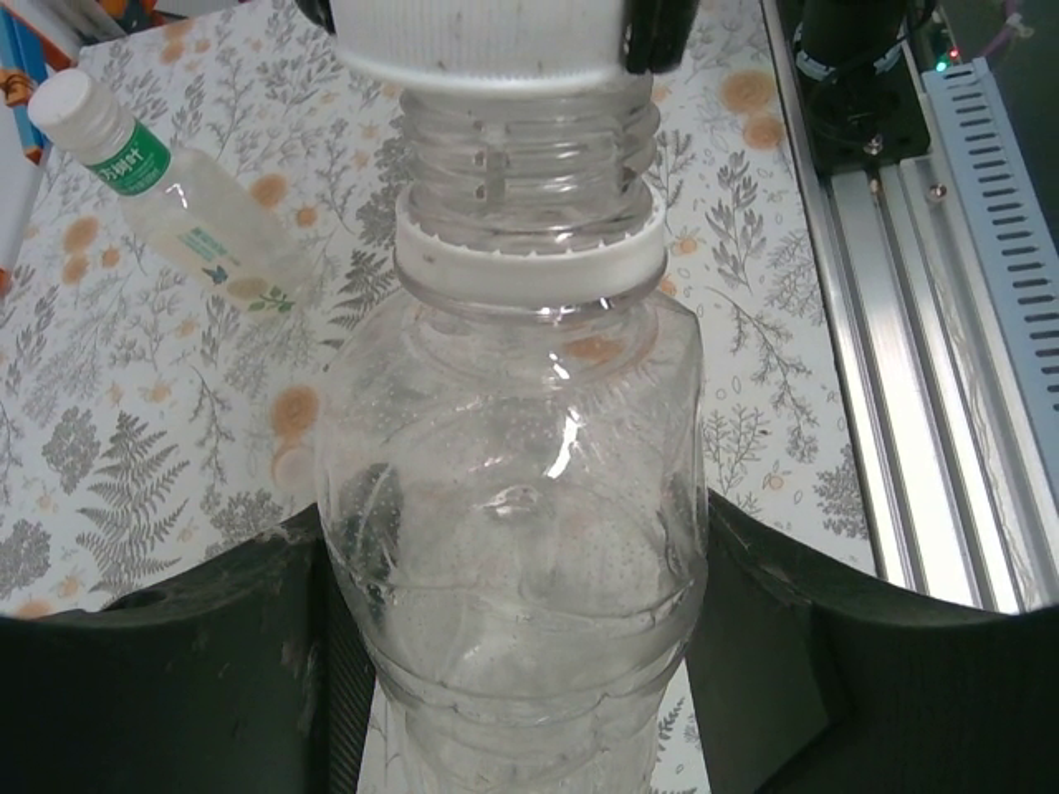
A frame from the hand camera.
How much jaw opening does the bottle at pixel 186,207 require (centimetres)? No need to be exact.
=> about 7cm
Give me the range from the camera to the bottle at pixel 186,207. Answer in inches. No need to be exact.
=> about 16in
